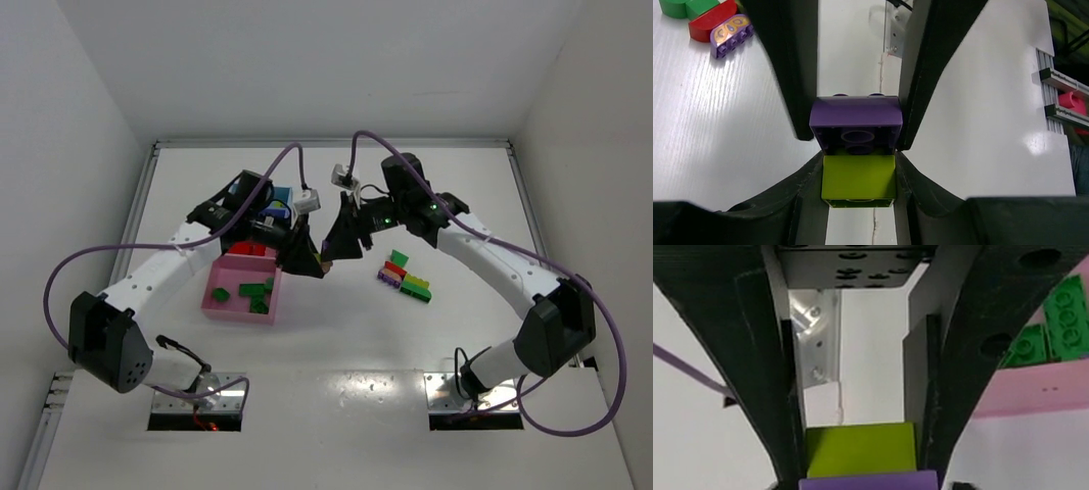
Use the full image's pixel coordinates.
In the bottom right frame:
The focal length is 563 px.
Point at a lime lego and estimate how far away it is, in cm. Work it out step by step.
Location: (860, 449)
Opposite edges: (808, 453), (915, 445)
Size in pixels = √((915 − 808)² + (453 − 445)²) = 107 px
Real size ≈ 3.1 cm
Distance from the camera = focal length × real size ÷ size in pixels = 563 × 3.1 ÷ 107 = 16.3 cm
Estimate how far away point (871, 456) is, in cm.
16.1
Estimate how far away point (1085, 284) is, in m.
0.424
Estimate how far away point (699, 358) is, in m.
0.592
